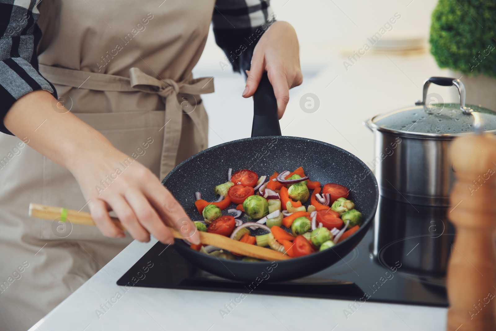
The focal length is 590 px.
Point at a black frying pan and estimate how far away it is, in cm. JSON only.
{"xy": [266, 163], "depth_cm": 87.3}
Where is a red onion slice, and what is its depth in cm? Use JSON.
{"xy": [249, 225], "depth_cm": 72.1}
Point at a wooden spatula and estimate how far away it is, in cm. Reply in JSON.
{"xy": [204, 235], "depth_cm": 63.8}
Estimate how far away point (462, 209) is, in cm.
49.0
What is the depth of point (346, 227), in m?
0.700
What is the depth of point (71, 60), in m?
0.839
